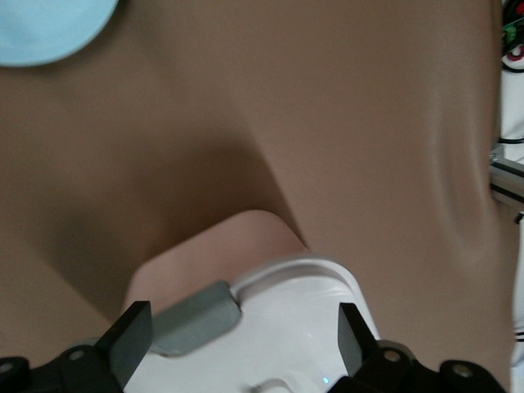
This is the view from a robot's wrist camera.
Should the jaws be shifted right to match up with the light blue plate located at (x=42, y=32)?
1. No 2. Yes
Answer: 1. No
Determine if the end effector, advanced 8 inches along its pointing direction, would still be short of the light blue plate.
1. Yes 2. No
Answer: 2. No
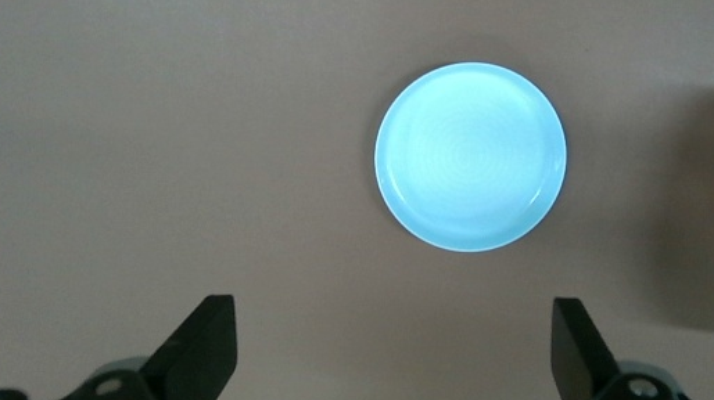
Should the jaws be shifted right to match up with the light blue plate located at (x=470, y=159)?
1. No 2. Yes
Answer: 2. Yes
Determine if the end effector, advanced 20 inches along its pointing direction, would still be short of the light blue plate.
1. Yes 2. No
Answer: 2. No
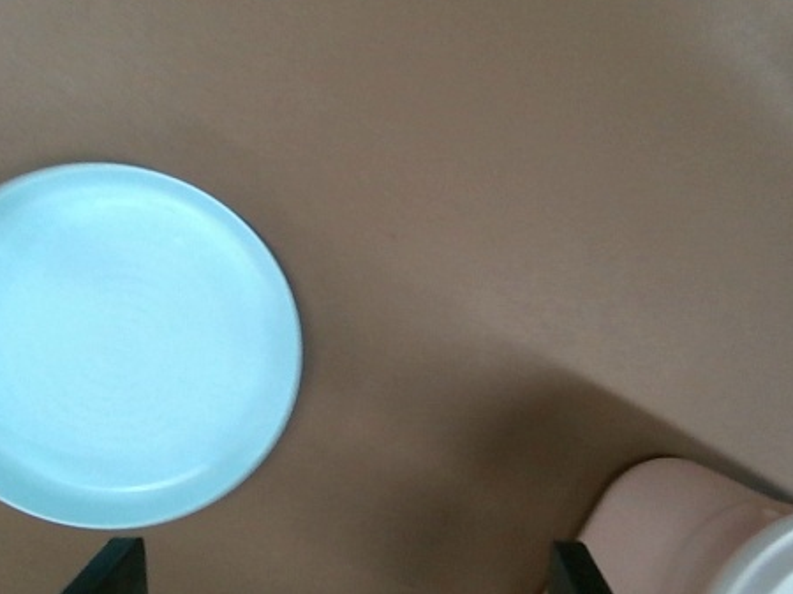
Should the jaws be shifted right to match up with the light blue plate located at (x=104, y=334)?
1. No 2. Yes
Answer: 1. No
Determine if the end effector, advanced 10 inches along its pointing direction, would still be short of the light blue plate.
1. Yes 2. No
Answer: 2. No
